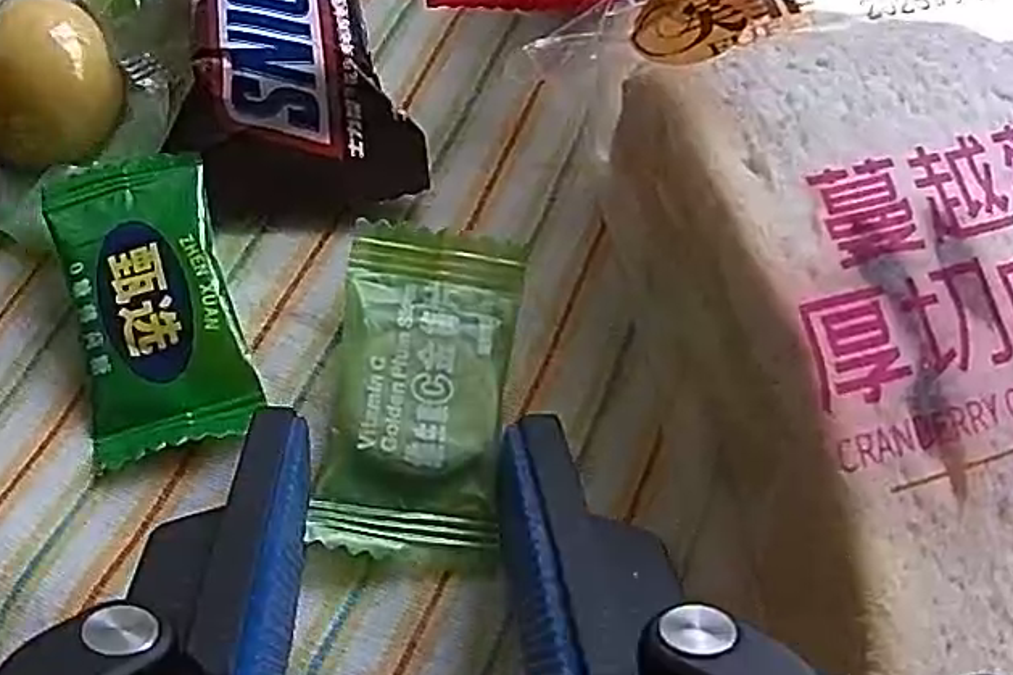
[request] Sweeping across the image from its right edge, which of the pale green candy at (422, 406) or the dark green candy at (153, 308) would the gripper draw level with first? Return JSON.
[reply] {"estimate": "the pale green candy"}
[request] If a cloth is pulled across the picture starting from the left edge, which gets covered first: the dark green candy at (153, 308) or the pale green candy at (422, 406)? Return JSON.
[reply] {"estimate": "the dark green candy"}
[request] Would cropping away the left half of this picture keep the bread packet at (965, 334) in view? Return JSON.
[reply] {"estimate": "yes"}
